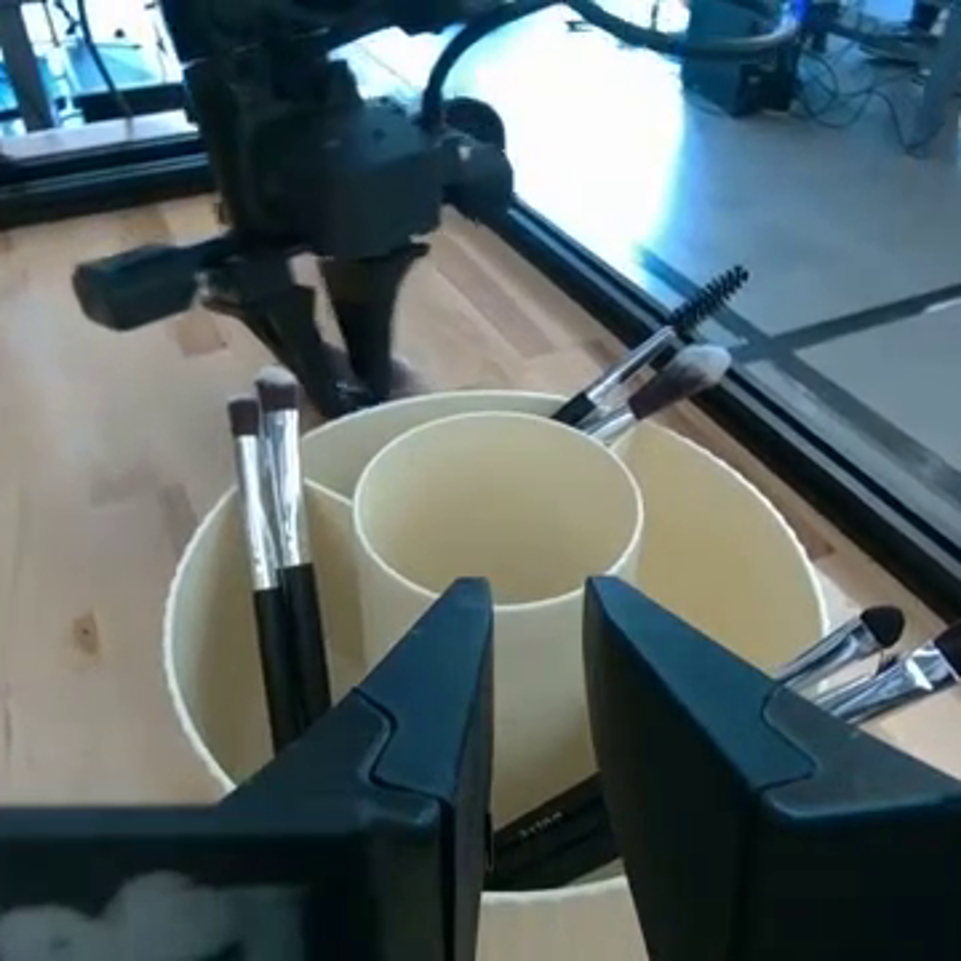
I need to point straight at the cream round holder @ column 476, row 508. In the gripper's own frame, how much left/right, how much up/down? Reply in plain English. The alignment correction needed for the cream round holder @ column 476, row 508 in the tool frame is 9 mm to the left and 33 mm down.
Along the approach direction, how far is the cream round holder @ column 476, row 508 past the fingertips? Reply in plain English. The forward offset of the cream round holder @ column 476, row 508 from the gripper's fingertips along the gripper's pointing direction is 112 mm.
